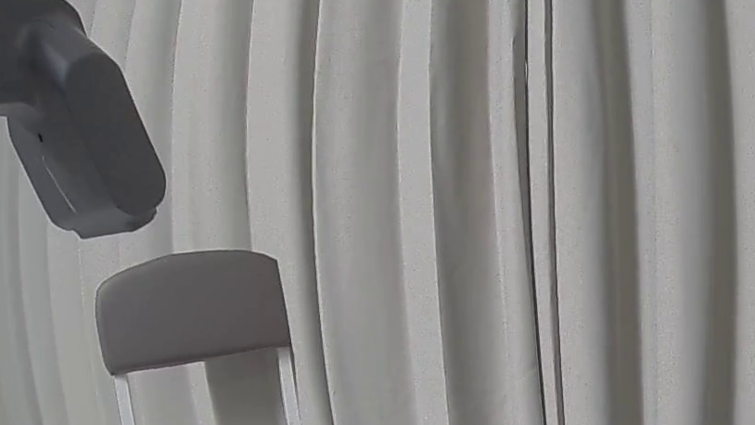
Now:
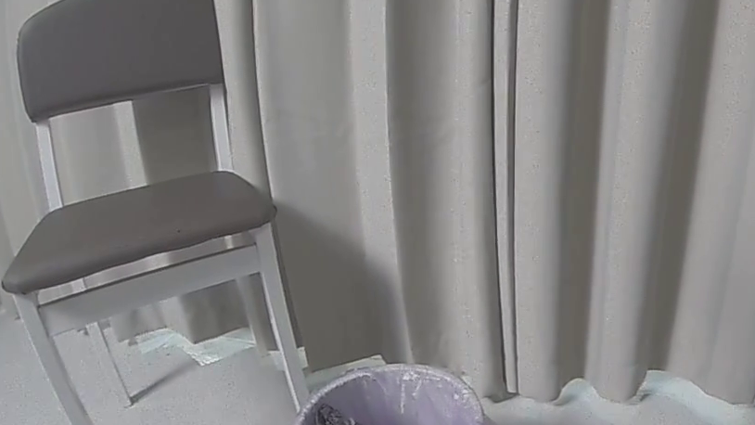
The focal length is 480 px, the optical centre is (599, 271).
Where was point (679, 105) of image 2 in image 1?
[712, 366]
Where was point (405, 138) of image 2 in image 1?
[463, 411]
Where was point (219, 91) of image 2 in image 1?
[286, 353]
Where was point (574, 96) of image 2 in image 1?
[615, 371]
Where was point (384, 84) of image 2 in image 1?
[441, 366]
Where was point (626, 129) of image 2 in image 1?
[666, 396]
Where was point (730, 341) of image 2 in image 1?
out of view
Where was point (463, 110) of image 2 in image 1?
[515, 391]
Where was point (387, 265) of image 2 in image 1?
out of view
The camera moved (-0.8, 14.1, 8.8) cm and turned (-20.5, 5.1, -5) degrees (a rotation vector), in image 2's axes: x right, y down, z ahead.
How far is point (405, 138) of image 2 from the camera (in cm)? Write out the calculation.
In image 1: (463, 411)
Lens distortion: too large to triangulate
Estimated depth ≈ 72.8 cm
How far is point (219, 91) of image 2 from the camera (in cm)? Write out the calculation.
In image 1: (286, 353)
Lens distortion: too large to triangulate
Estimated depth ≈ 73.8 cm
